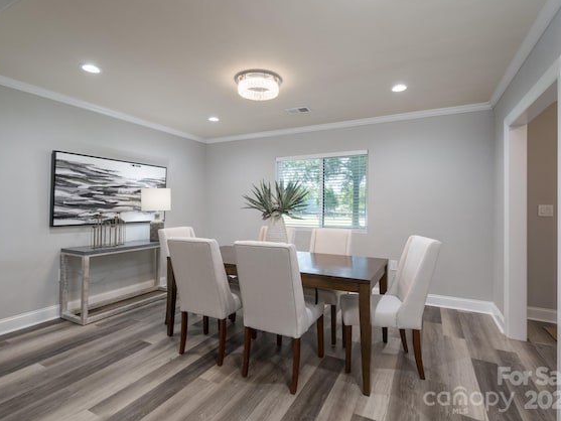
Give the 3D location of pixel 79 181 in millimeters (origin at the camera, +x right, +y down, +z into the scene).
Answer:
(-2257, -321, 3362)

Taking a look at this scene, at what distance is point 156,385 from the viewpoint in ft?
6.69

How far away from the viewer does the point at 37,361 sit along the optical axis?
2344mm

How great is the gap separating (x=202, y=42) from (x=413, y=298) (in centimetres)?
231

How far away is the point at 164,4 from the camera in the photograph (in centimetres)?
175

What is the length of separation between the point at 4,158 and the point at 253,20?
267cm

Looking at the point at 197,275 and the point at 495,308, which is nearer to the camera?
the point at 197,275

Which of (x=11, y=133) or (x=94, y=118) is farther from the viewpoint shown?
(x=94, y=118)

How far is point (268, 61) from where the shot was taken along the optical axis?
2.43 metres

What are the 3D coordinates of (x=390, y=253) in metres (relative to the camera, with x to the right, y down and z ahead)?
(1.42, 0.55, 3.89)

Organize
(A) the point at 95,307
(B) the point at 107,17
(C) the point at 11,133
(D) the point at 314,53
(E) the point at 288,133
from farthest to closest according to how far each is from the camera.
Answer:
(E) the point at 288,133
(A) the point at 95,307
(C) the point at 11,133
(D) the point at 314,53
(B) the point at 107,17

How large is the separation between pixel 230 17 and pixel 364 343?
2.24 meters

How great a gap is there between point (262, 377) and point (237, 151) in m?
3.64

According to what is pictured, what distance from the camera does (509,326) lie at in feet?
9.07

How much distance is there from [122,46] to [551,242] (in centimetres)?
438

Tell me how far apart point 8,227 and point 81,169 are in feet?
2.89

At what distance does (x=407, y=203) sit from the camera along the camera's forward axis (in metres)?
3.79

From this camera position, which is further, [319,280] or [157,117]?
[157,117]

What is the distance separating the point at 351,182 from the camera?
13.8ft

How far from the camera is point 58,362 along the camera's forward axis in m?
2.33

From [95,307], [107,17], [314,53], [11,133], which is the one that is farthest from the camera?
[95,307]

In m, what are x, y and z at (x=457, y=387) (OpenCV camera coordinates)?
(1.19, 1.18, 2.02)

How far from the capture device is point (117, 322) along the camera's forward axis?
311cm
